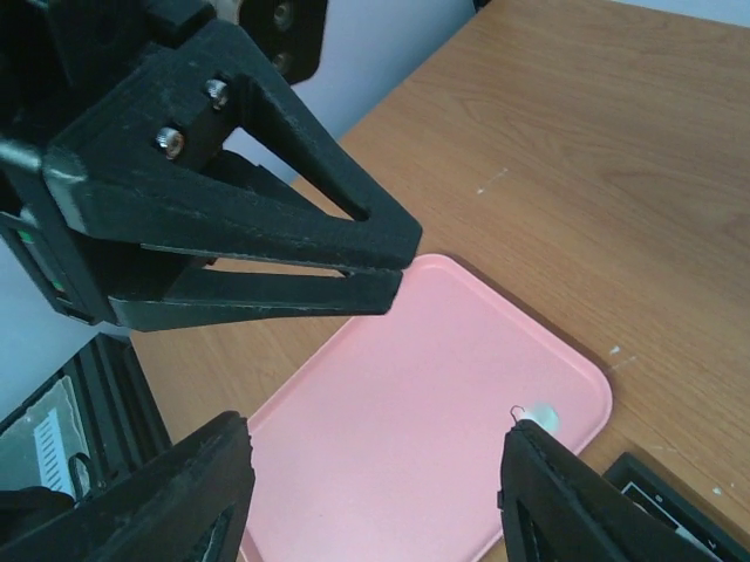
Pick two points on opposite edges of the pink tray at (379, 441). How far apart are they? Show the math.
True size ~ 22.0 cm
Edge pixels: (311, 358), (499, 536)
Size in the image = sqrt((499 - 311)**2 + (536 - 358)**2) = 259 px
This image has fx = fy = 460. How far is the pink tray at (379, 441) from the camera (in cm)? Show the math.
Distance from the camera = focal length * true size / size in the image = 460 * 22.0 / 259 = 39.1 cm
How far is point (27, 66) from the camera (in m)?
0.091
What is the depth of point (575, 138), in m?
0.457
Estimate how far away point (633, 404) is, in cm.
32.8
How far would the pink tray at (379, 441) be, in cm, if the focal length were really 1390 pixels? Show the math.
Distance from the camera = focal length * true size / size in the image = 1390 * 22.0 / 259 = 118.1 cm
